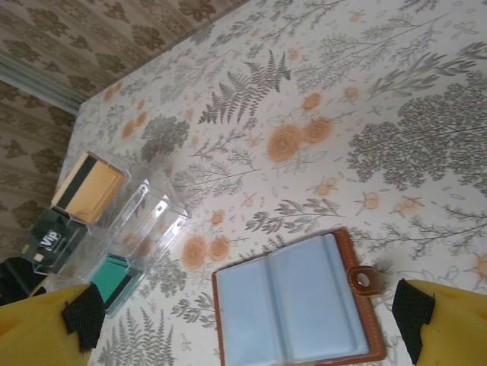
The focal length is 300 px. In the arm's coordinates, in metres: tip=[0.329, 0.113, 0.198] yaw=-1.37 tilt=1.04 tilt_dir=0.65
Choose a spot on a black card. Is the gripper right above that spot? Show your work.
Black card: at (53, 242)
Spot straight below the gripper: (390, 310)
Offset right in the picture ≈ -0.376 m
Offset up in the picture ≈ 0.093 m
Picture right, in the arm's axes = (cos(yaw), sin(yaw)) = (cos(-1.37), sin(-1.37)) = (0.199, -0.980)
Picture up, in the arm's axes = (-sin(yaw), cos(yaw)) = (0.980, 0.199)
Move = offset right × picture right + offset up × picture up = -0.376 × (0.199, -0.980) + 0.093 × (0.980, 0.199) = (0.016, 0.387) m
Target = tip + move = (0.329, 0.113) + (0.016, 0.387) = (0.345, 0.500) m
Length of the move = √(0.016² + 0.387²) = 0.387 m
Lined up (within 0.02 m)? 0.387 ≥ 0.02, so no
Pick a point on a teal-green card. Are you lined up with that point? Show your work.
Teal-green card: at (114, 278)
Spot straight below the gripper: (390, 310)
Offset right in the picture ≈ -0.329 m
Offset up in the picture ≈ 0.050 m
Picture right, in the arm's axes = (cos(yaw), sin(yaw)) = (cos(-1.37), sin(-1.37)) = (0.199, -0.980)
Picture up, in the arm's axes = (-sin(yaw), cos(yaw)) = (0.980, 0.199)
Move = offset right × picture right + offset up × picture up = -0.329 × (0.199, -0.980) + 0.050 × (0.980, 0.199) = (-0.016, 0.332) m
Target = tip + move = (0.329, 0.113) + (-0.016, 0.332) = (0.313, 0.445) m
Length of the move = √((-0.016)² + 0.332²) = 0.332 m
Lined up (within 0.02 m)? 0.332 ≥ 0.02, so no
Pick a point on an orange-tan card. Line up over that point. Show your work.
Orange-tan card: at (90, 187)
Spot straight below the gripper: (390, 310)
Offset right in the picture ≈ -0.301 m
Offset up in the picture ≈ 0.151 m
Picture right, in the arm's axes = (cos(yaw), sin(yaw)) = (cos(-1.37), sin(-1.37)) = (0.199, -0.980)
Picture up, in the arm's axes = (-sin(yaw), cos(yaw)) = (0.980, 0.199)
Move = offset right × picture right + offset up × picture up = -0.301 × (0.199, -0.980) + 0.151 × (0.980, 0.199) = (0.088, 0.325) m
Target = tip + move = (0.329, 0.113) + (0.088, 0.325) = (0.417, 0.438) m
Length of the move = √(0.088² + 0.325²) = 0.337 m
Lined up already (within 0.02 m)? 0.337 ≥ 0.02, so no
